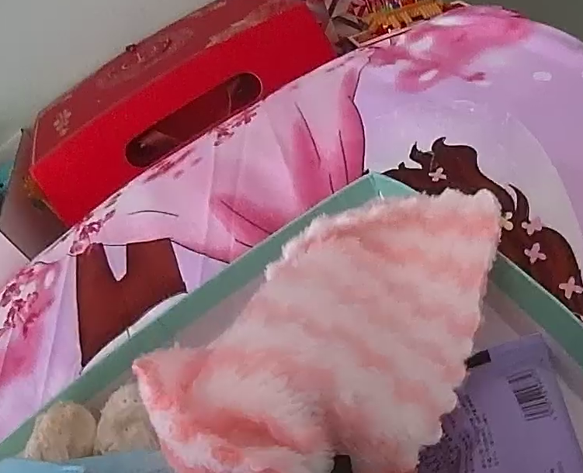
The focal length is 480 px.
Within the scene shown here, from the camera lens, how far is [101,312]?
0.29 metres

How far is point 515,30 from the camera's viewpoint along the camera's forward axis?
0.33m

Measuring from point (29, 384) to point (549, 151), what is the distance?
13.44 inches

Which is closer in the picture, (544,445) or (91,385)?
(544,445)

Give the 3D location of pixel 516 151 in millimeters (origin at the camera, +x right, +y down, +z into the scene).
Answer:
(120, -51, 238)

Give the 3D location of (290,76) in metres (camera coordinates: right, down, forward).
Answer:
(-0.001, -0.171, 0.487)

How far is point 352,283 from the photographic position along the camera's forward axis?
137 millimetres

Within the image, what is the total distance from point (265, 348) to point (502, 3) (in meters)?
1.00

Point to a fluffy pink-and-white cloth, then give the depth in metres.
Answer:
(341, 341), 0.121 metres

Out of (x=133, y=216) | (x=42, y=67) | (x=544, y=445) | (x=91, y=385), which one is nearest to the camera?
(x=544, y=445)

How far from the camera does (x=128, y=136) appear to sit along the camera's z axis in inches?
17.93

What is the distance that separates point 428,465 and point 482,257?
0.07 meters

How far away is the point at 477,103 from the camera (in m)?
0.28

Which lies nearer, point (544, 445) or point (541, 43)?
point (544, 445)

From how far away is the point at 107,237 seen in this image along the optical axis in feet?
1.13

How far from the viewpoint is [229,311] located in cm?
22.0

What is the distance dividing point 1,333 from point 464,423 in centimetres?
34.4

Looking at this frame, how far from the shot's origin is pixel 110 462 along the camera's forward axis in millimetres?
142
